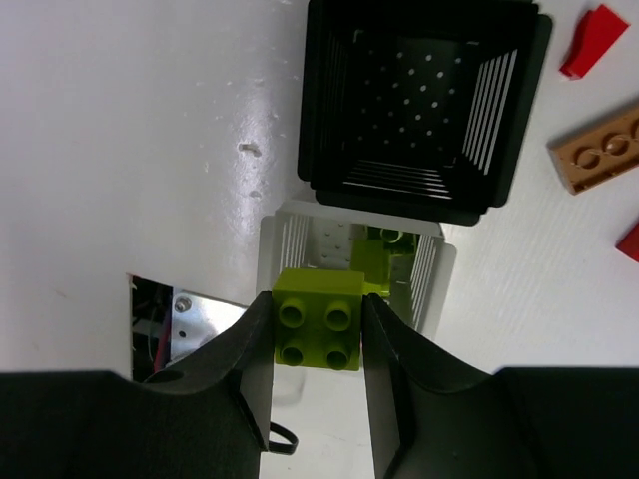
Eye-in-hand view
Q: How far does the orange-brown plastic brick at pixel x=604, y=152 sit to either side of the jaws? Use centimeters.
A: I'd say 16.8 centimeters to the right.
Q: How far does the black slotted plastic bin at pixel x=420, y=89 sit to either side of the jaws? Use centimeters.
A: I'd say 6.2 centimeters to the right.
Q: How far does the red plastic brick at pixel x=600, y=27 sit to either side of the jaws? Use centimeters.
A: I'd say 14.8 centimeters to the right.
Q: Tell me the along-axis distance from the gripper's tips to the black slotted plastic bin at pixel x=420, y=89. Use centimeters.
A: About 14.9 centimeters.
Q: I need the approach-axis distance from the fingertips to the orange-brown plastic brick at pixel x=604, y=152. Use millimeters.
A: Something like 108 millimeters.
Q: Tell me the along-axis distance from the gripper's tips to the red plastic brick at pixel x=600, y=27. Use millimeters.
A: Roughly 137 millimeters ahead of the tips.
